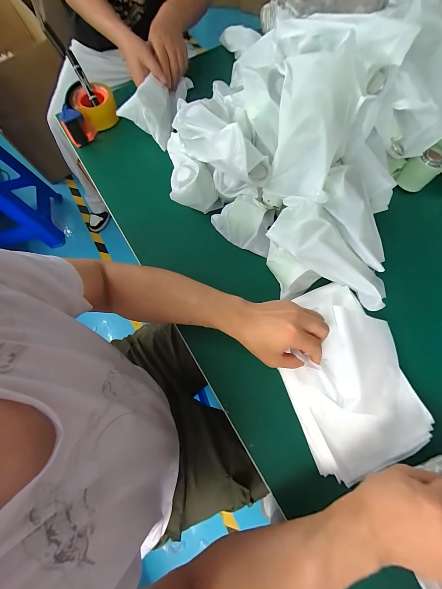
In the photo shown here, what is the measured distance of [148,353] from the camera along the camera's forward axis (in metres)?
0.57

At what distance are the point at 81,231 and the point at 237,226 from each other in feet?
4.36

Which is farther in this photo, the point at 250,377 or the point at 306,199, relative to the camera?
the point at 250,377

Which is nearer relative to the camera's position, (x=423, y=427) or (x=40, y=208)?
(x=423, y=427)

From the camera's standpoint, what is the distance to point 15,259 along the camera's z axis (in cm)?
29.4

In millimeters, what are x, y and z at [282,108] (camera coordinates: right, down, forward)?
(92, -280, 376)

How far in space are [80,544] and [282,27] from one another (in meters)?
0.73

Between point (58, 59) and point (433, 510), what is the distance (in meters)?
1.69

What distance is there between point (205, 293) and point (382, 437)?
1.104 feet

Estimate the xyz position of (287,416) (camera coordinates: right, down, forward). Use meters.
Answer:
(0.107, 0.194, 0.400)

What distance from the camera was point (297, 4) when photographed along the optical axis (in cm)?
59.8

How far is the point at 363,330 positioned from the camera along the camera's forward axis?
1.232ft

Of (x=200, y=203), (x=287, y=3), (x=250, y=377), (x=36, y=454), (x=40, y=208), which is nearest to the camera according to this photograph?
(x=36, y=454)

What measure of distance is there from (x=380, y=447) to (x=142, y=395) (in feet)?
1.20

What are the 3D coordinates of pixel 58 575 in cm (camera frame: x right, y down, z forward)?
(-11.2, 19.5, 17.3)

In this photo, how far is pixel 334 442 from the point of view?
36.7cm

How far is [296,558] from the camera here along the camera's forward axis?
271 mm

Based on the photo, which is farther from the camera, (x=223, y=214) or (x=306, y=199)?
(x=223, y=214)

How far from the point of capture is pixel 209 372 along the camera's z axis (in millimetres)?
438

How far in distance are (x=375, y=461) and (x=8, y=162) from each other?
1.75 meters

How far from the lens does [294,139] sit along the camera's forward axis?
0.38 m

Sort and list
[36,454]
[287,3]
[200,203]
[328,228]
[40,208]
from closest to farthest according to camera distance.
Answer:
1. [36,454]
2. [328,228]
3. [200,203]
4. [287,3]
5. [40,208]

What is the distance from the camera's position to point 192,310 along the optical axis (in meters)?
0.38
